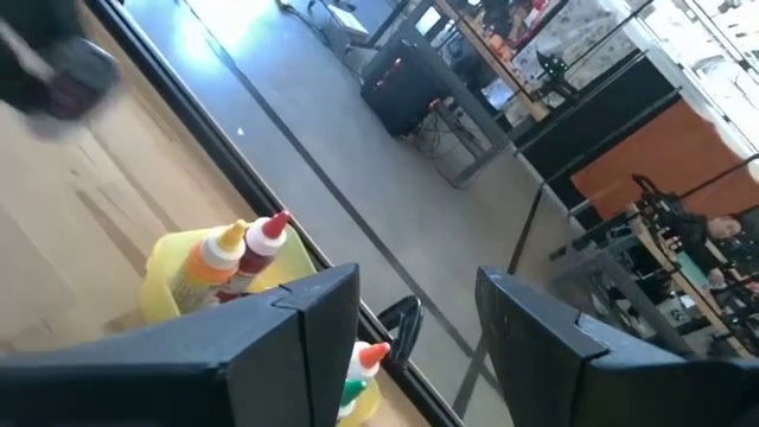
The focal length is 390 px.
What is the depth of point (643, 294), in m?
2.89
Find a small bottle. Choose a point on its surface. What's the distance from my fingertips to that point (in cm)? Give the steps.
Where the fingertips would meet: pixel (425, 279), depth ~ 10.9 cm
Small bottle: pixel (211, 261), depth ~ 26.4 cm
Ahead = object depth - fingertip depth = 26.4 - 10.9 = 15.5 cm
Right of the fingertips ~ -13.2 cm
Down from the fingertips ~ 1.4 cm
Total distance = sqrt(ahead**2 + right**2 + down**2) = sqrt(15.5**2 + (-13.2)**2 + 1.4**2) = 20.4 cm
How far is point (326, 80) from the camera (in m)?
2.69
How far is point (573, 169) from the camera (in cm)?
429.1
